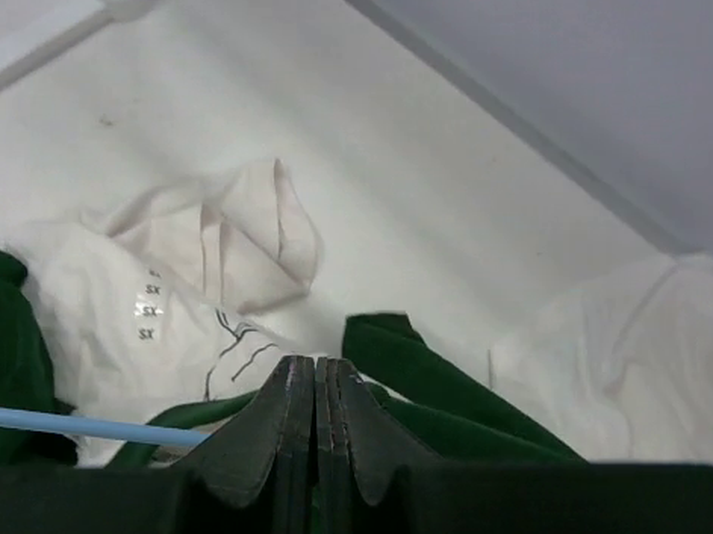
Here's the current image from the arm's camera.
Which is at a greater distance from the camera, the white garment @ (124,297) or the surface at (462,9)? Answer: surface at (462,9)
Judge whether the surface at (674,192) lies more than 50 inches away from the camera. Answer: no
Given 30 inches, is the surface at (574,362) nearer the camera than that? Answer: yes
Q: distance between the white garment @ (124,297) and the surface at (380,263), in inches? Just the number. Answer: 8.7
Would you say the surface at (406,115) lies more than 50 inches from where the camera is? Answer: no
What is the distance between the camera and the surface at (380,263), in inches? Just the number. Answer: 21.1
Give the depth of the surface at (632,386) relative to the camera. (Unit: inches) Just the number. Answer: 20.3
